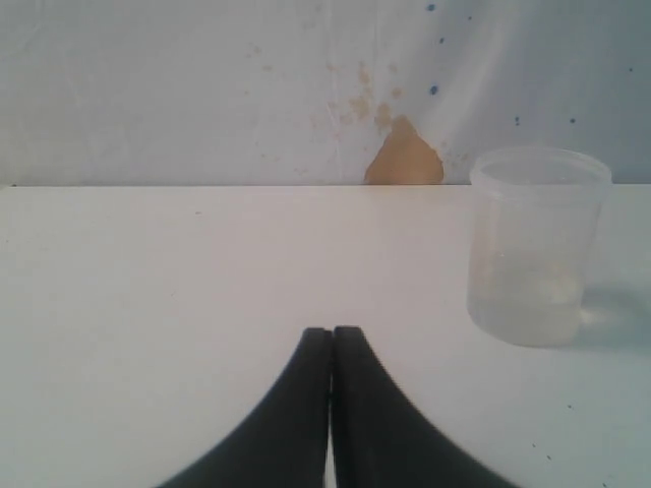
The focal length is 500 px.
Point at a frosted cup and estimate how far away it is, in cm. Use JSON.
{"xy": [533, 249], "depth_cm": 36.7}
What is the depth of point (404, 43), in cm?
62.3
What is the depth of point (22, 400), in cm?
36.7
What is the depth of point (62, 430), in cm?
34.1
